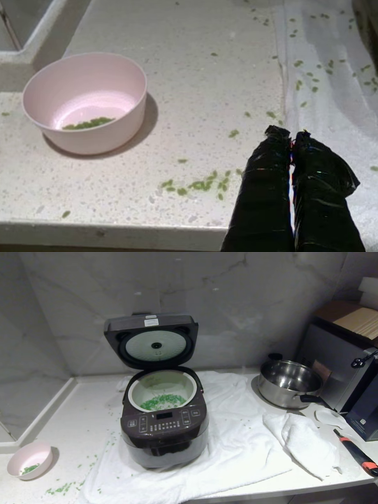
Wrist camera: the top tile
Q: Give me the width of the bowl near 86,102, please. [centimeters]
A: 12 cm, roughly.
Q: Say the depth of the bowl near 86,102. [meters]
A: Roughly 0.45 m from the viewpoint.
